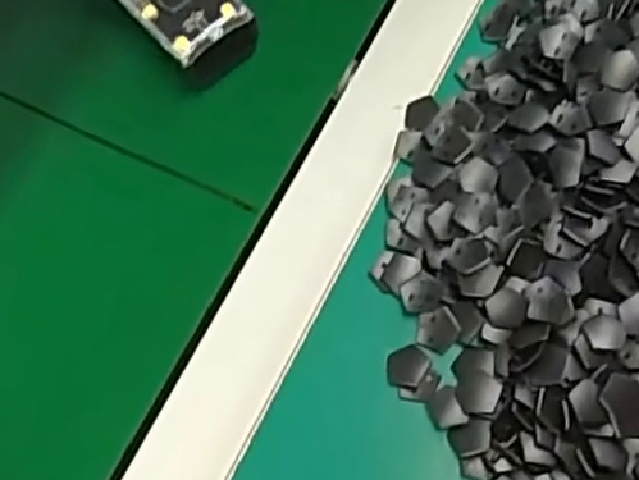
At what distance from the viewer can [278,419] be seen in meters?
0.357

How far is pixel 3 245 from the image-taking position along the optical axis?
1.496 feet

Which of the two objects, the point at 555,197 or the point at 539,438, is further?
the point at 555,197

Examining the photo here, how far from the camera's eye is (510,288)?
1.191ft

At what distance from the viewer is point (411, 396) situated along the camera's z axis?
0.361 metres

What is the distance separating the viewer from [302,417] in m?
0.357

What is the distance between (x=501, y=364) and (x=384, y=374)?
5.1cm

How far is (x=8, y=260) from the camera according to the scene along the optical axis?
45.6cm

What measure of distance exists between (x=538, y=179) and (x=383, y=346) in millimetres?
102

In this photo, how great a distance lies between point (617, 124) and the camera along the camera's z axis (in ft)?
1.264

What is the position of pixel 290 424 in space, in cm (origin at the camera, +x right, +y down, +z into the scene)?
(-1.2, 7.8, 35.6)

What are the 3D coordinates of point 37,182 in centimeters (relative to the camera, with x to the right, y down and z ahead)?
(-14.2, -2.8, 45.5)

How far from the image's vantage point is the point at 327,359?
14.48 inches

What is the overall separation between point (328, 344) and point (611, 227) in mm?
135

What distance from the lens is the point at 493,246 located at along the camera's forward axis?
1.226 ft

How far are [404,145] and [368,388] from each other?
0.120 meters

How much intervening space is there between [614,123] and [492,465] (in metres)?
0.166

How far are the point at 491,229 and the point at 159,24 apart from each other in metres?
0.190

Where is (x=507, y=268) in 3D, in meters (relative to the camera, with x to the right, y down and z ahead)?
(0.083, 0.012, 0.367)
